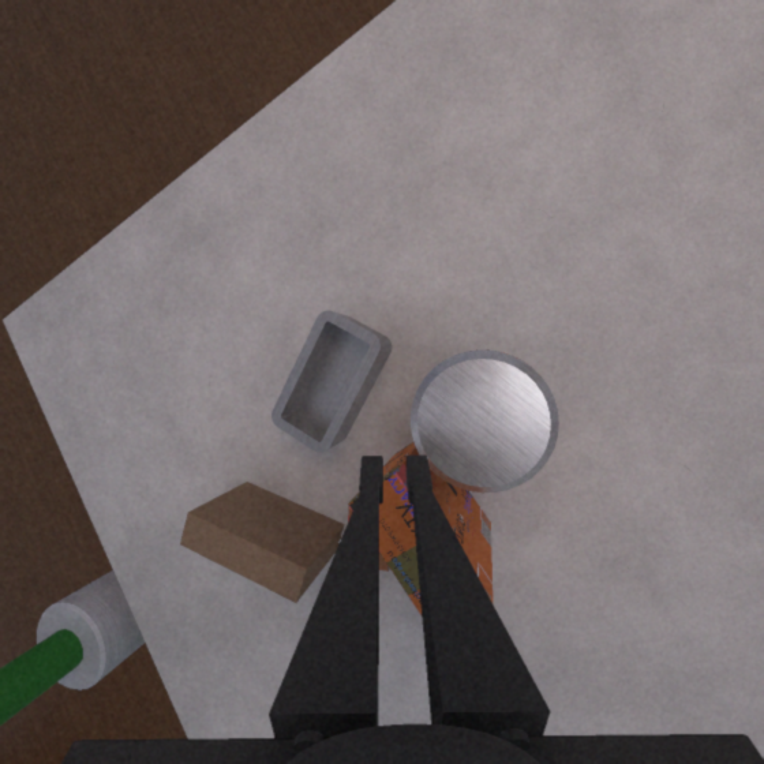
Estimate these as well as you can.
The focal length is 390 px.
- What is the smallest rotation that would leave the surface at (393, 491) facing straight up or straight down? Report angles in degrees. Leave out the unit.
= 0
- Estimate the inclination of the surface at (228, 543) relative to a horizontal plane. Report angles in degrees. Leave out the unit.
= 0
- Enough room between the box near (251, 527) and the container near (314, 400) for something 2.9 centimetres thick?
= Yep.
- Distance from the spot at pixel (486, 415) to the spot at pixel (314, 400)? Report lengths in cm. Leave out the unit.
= 17.8
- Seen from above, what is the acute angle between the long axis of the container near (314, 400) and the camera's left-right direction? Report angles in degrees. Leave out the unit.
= 62
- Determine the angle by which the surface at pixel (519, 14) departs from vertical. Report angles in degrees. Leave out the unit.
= 90
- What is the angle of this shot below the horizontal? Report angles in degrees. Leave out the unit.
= 75
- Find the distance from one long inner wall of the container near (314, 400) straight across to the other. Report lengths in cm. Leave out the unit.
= 3.8
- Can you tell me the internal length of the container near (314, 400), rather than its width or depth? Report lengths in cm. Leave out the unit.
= 8.2
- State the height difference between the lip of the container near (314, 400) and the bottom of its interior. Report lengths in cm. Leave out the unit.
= 2.7
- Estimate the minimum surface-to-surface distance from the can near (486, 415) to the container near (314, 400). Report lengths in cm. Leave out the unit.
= 4.6
